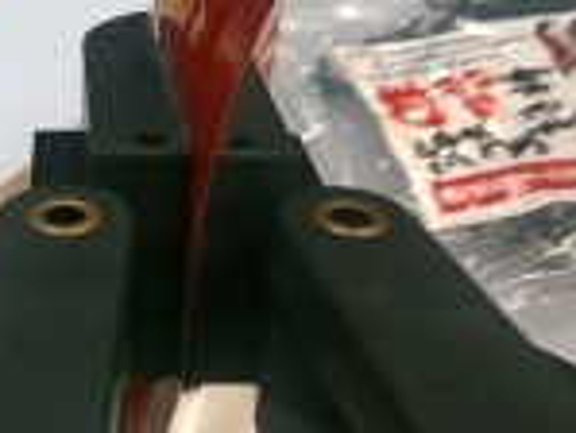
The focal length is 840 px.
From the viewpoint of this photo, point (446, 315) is 2.8 inches away.
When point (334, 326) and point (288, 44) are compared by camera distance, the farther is point (288, 44).
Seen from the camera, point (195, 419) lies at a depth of 10.4 inches.
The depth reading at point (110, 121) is 3.5 inches.
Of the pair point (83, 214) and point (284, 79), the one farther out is point (284, 79).
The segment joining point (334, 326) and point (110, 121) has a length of 1.4 inches.
